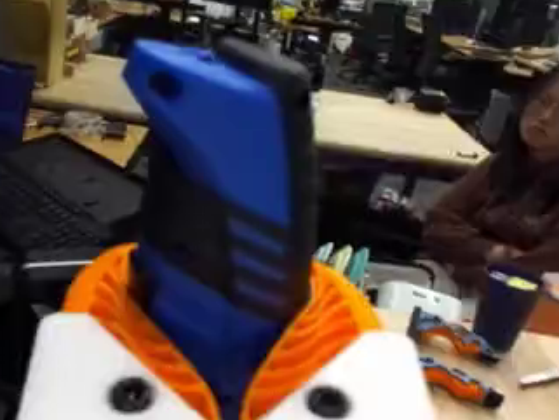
Q1. the depth at the spot at [483, 91]?
[a] 503 centimetres
[b] 283 centimetres
[c] 892 centimetres
[d] 1584 centimetres
A1. [a]

Q2. The spot at [434, 304] is how far from the camera?
[a] 101 centimetres
[b] 71 centimetres
A2. [a]

Q3. what depth is the spot at [107, 88] at
[a] 124 centimetres
[b] 240 centimetres
A3. [b]

Q4. Depth of the spot at [51, 164] from the viewer?
[a] 120 centimetres
[b] 194 centimetres
A4. [a]

